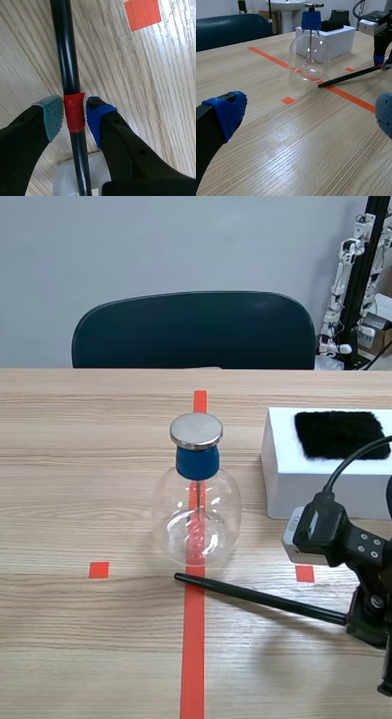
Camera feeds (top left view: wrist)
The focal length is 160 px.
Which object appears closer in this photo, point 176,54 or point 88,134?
point 176,54

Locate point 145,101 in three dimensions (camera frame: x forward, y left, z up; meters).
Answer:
(0.141, -0.041, -0.003)

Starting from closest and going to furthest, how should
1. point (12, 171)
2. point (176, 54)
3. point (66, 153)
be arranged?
1. point (12, 171)
2. point (176, 54)
3. point (66, 153)

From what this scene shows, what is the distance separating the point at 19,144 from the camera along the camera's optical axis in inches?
2.83

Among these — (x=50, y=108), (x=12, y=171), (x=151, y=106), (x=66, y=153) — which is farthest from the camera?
(x=66, y=153)

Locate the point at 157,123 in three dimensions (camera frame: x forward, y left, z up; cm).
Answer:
(15.2, -5.5, -2.3)

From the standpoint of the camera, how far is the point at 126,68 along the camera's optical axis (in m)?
0.127

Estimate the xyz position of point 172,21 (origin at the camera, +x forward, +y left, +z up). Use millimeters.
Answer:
(112, -51, 53)

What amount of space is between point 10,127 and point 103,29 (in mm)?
87

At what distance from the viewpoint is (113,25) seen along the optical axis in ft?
0.367

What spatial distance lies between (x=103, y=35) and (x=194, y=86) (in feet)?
0.281

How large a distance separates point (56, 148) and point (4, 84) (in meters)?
0.082

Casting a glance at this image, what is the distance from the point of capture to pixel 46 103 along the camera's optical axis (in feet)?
0.308

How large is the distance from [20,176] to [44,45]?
88 millimetres

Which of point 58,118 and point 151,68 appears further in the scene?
point 151,68

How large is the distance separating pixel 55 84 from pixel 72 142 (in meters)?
0.049

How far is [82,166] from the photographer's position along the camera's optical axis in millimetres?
127

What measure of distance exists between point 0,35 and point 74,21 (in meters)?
0.056

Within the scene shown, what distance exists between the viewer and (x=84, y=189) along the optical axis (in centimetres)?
13.8

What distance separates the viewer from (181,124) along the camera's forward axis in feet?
0.502

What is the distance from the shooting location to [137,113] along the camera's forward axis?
14.7 centimetres

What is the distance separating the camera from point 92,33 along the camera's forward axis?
0.374 feet

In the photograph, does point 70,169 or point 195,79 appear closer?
point 195,79
